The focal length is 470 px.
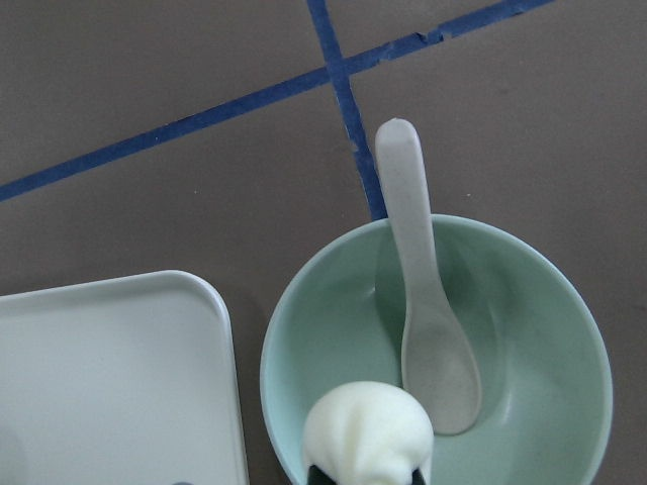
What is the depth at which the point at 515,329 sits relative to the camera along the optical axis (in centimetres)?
21.6

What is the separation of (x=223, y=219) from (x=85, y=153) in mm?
101

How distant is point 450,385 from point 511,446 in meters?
0.036

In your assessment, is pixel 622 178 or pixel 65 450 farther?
pixel 65 450

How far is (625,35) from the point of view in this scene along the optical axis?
0.232 metres

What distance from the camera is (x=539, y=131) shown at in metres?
0.237

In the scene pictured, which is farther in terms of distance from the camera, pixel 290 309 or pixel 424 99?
pixel 424 99

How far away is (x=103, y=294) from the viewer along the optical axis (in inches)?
10.77

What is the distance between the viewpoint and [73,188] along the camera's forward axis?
0.941 ft

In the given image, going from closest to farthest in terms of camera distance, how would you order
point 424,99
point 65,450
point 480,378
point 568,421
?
point 568,421 < point 480,378 < point 424,99 < point 65,450

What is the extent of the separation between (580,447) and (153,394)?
0.704 ft

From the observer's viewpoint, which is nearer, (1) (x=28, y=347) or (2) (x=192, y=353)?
(2) (x=192, y=353)

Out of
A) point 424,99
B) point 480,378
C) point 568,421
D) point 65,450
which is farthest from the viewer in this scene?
point 65,450

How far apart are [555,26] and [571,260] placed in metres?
0.119

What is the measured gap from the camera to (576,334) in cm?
19.2

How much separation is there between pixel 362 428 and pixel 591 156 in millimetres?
181

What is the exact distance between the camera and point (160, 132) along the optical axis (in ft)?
0.912

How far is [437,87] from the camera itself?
248 millimetres

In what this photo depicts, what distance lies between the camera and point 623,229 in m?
0.226

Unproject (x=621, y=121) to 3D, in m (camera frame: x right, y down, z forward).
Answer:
(0.146, -0.059, 0.229)

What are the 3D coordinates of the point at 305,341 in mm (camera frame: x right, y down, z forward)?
(-9, 46, 217)

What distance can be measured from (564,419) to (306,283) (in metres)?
0.125

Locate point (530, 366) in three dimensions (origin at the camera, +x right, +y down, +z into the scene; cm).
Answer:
(9.4, 5.7, 21.4)
